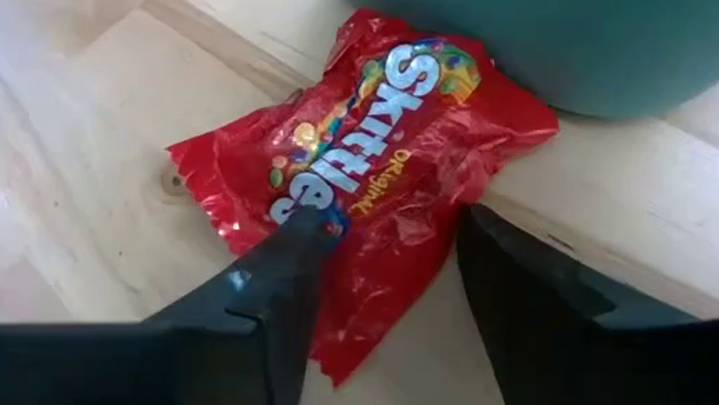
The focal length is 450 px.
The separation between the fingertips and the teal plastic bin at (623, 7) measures 6.5 cm.
